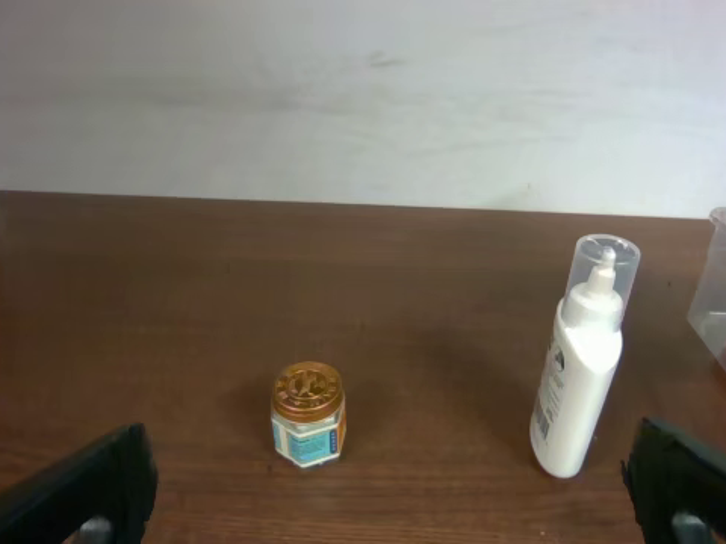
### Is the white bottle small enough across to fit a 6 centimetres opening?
yes

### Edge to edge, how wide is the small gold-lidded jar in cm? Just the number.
4.0

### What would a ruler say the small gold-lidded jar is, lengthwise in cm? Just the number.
6.0

